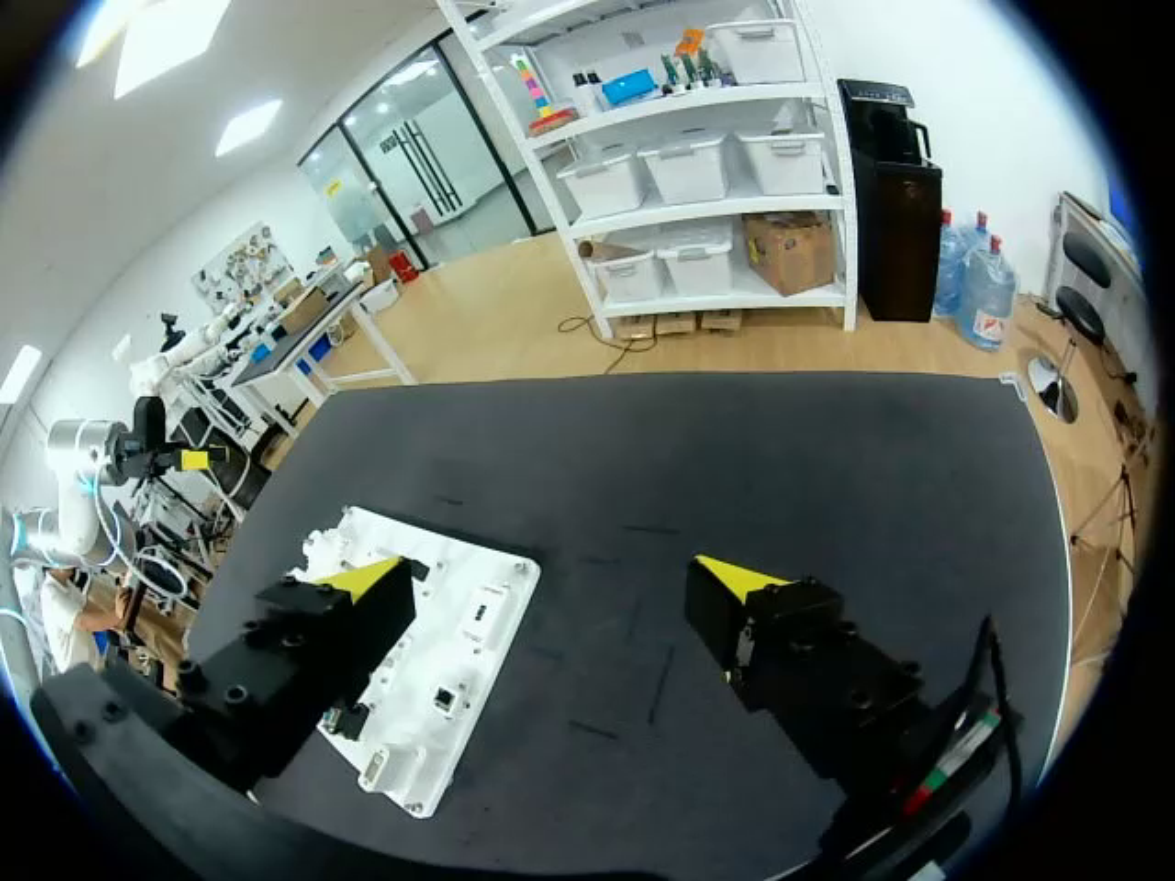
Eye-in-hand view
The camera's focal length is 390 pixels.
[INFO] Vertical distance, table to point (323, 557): 2.7 centimetres
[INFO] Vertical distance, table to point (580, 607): 0.0 centimetres
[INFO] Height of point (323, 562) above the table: 2.4 centimetres
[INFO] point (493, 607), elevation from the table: 2.6 centimetres
